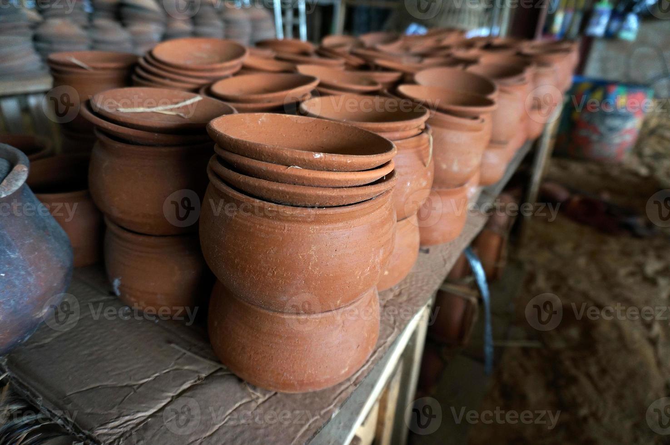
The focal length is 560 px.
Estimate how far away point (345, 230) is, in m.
0.55
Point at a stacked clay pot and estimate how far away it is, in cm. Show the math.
Location: (296, 246)
Endpoints: (292, 391), (298, 117)
Size in the image = sqrt((298 - 292)**2 + (391 - 117)**2) = 274 px
Real size ~ 28.1 cm
Depth = focal length * real size / size in the image = 560 * 28.1 / 274 = 57.4 cm
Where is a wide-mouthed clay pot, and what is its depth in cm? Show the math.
Location: (295, 249)
Endpoints: (201, 239), (389, 257)
Size in the image = sqrt((389 - 201)**2 + (257 - 239)**2) = 189 px
Real size ~ 18.9 cm
Depth = focal length * real size / size in the image = 560 * 18.9 / 189 = 56.0 cm
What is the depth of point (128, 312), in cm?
73.7
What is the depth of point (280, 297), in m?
0.57
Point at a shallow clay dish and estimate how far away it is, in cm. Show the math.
Location: (301, 142)
Endpoints: (207, 129), (394, 154)
Size in the image = sqrt((394 - 207)**2 + (154 - 129)**2) = 189 px
Real size ~ 21.0 cm
Depth = focal length * real size / size in the image = 560 * 21.0 / 189 = 62.2 cm
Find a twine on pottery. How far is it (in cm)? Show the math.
Location: (163, 108)
Endpoints: (116, 111), (201, 99)
Size in the image = sqrt((201 - 116)**2 + (111 - 99)**2) = 86 px
Real size ~ 10.9 cm
Depth = focal length * real size / size in the image = 560 * 10.9 / 86 = 71.0 cm
